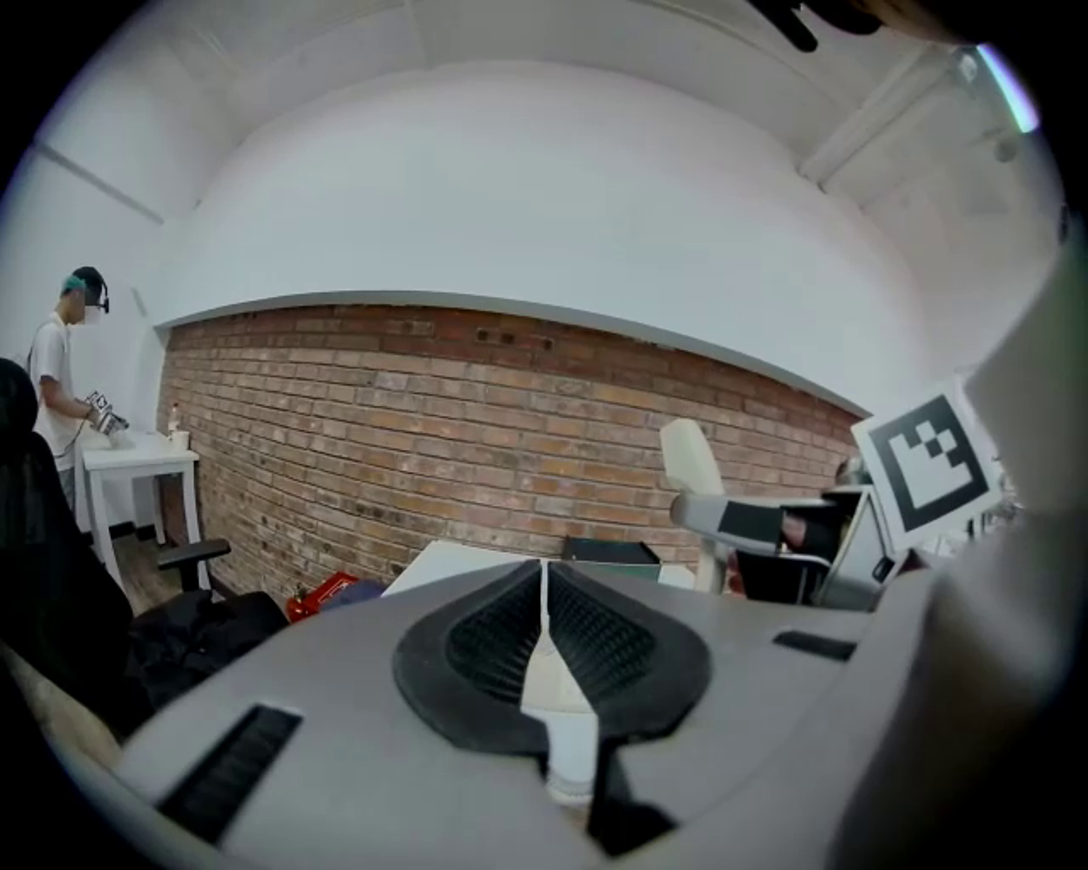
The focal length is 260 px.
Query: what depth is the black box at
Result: about 639 mm
